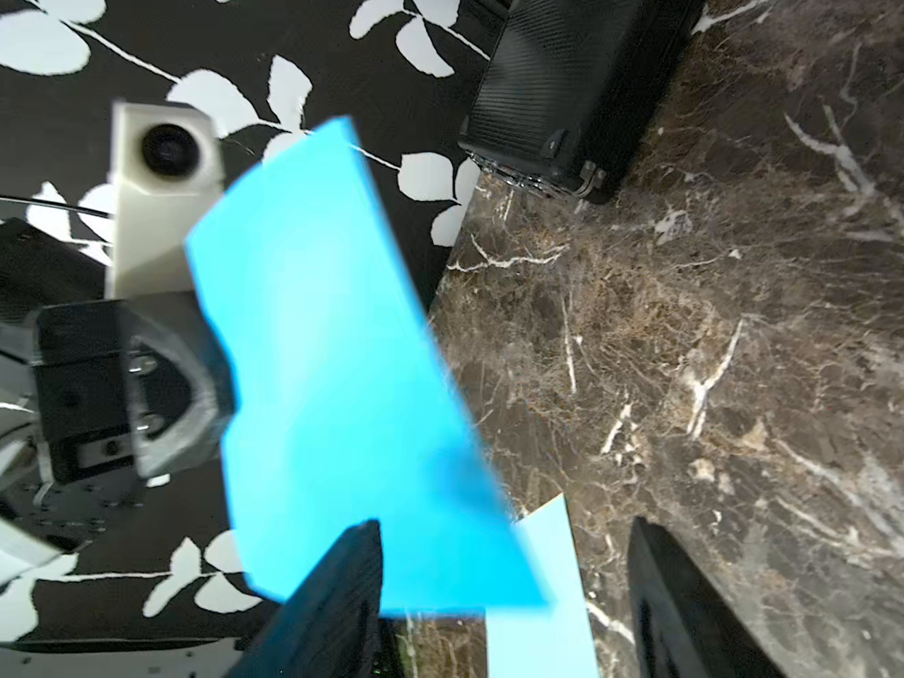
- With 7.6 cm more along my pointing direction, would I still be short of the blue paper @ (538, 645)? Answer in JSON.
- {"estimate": true}
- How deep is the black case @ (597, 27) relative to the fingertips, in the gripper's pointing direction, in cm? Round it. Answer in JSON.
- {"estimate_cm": 37}
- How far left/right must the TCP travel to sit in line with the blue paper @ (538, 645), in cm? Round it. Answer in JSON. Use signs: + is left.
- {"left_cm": -3}
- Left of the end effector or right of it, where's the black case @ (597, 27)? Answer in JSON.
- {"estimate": "right"}
